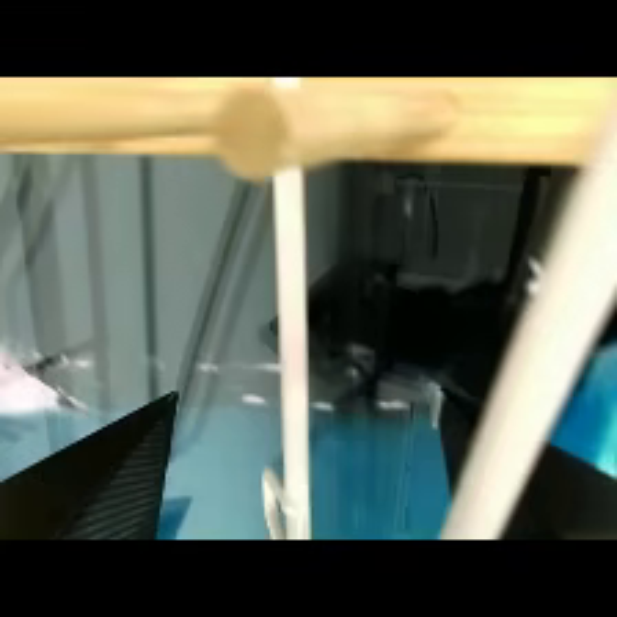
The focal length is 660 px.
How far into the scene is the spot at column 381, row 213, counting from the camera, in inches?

About 7.3 in from the camera.

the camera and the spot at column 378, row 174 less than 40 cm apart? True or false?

true

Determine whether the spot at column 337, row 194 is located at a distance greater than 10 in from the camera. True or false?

false

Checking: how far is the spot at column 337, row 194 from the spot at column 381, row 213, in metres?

The distance is about 0.014 m.

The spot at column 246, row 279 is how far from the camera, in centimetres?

I'd estimate 19.7 cm.

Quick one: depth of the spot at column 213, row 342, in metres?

0.208 m, roughly.

